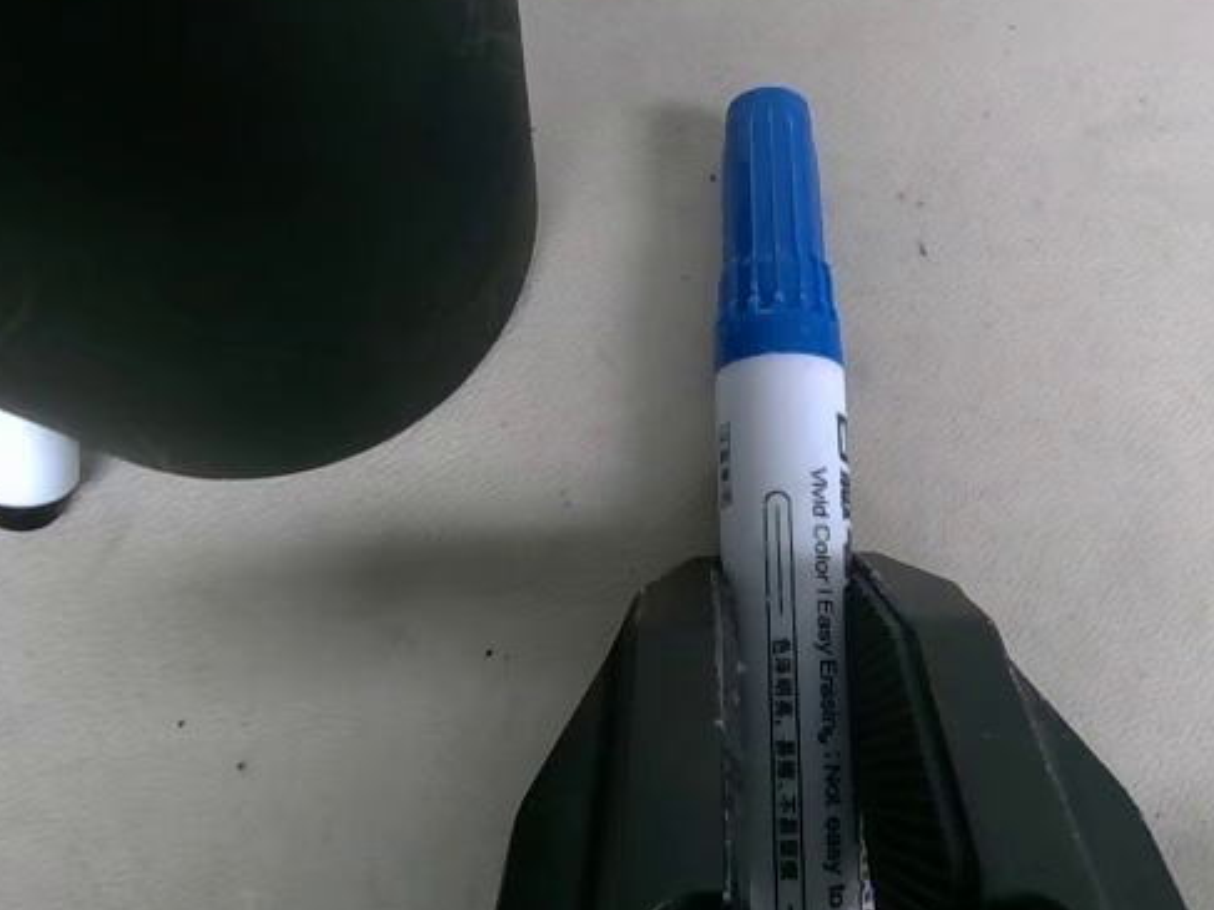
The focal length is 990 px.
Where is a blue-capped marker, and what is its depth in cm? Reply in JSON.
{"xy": [774, 280], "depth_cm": 10.1}
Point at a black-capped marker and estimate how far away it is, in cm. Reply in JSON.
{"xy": [18, 459], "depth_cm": 9.8}
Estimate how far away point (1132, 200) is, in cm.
12.8
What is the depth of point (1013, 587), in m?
0.109
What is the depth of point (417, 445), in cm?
10.9
